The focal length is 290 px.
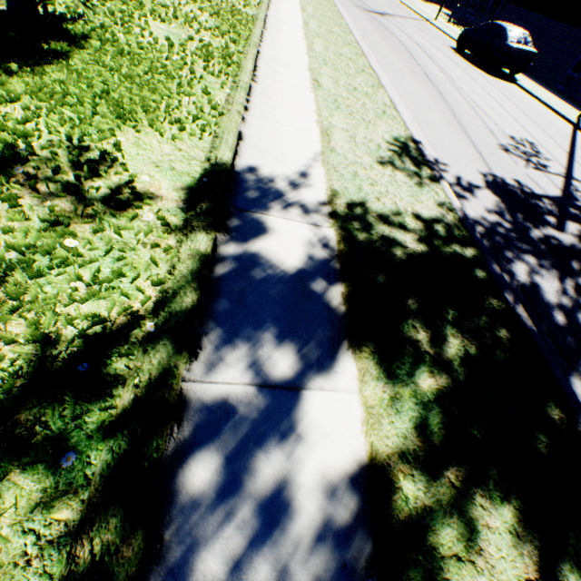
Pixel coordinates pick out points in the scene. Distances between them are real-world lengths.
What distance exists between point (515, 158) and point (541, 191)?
4.59 ft

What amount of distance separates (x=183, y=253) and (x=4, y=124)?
2.35m

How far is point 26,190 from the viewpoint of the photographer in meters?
2.52

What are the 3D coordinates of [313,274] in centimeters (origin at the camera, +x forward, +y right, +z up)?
(264, 21, 14)

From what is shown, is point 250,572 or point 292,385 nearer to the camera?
point 250,572

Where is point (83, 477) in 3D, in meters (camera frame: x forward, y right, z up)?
(1.48, -1.05, -0.95)

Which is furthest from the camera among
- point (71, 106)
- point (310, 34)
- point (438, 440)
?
point (310, 34)

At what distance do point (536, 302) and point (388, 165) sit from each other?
2.70 m

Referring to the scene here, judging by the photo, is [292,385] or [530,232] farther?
[530,232]

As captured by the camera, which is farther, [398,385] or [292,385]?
[398,385]

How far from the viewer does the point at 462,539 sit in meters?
1.65

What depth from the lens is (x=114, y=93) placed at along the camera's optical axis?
148 inches

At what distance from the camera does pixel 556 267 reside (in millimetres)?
4094

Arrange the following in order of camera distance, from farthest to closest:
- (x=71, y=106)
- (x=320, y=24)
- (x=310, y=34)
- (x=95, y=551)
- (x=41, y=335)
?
(x=320, y=24) → (x=310, y=34) → (x=71, y=106) → (x=41, y=335) → (x=95, y=551)

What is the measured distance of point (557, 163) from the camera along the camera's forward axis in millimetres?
7328

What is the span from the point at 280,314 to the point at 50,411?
149cm

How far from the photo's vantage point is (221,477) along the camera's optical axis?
155 cm

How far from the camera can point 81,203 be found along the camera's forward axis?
258 centimetres

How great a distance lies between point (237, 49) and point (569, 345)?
7.73 m

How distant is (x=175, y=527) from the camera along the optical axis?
1.38 m

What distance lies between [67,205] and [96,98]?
6.88ft

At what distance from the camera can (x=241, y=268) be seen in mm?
2469

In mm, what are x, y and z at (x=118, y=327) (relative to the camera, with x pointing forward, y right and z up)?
(1994, -1181, -252)
